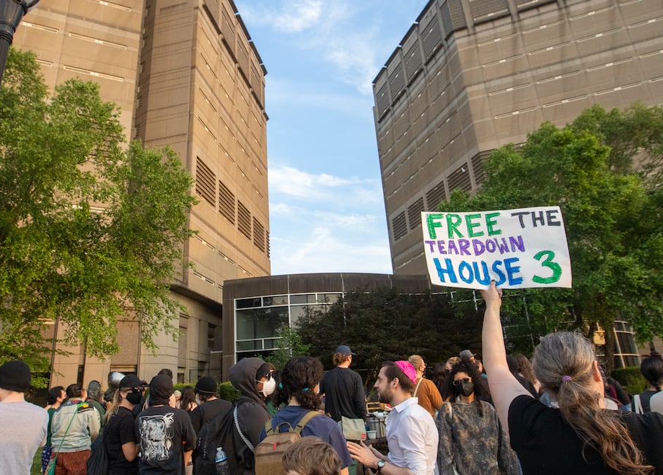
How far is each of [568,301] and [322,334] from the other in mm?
12235

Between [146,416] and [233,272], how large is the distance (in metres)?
32.5

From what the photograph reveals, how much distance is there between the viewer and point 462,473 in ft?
16.0

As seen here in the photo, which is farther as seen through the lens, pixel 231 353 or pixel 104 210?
pixel 231 353

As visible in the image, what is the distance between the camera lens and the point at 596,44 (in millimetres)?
38137

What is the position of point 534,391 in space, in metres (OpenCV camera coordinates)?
(2.70, 2.03, 6.51)

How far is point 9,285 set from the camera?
17063 millimetres

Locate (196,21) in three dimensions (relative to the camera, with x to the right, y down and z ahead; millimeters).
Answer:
(-10020, -16126, 35289)

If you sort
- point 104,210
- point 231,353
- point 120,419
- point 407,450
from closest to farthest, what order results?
point 407,450 → point 120,419 → point 104,210 → point 231,353

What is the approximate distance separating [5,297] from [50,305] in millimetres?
2345

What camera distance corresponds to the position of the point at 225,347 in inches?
1193

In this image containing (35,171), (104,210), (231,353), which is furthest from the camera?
(231,353)

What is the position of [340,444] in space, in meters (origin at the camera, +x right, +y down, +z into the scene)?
(0.06, 1.41, 3.40)

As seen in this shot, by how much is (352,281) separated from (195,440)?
85.5 feet

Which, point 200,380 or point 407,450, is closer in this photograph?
point 407,450

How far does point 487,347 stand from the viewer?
2.53 metres

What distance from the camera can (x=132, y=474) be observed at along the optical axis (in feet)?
16.3

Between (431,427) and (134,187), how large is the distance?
21265mm

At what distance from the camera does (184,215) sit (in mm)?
21648

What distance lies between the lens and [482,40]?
137ft

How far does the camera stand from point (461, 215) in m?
4.45

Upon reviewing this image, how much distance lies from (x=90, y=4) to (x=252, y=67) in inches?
801

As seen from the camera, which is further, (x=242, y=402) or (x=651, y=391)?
(x=651, y=391)
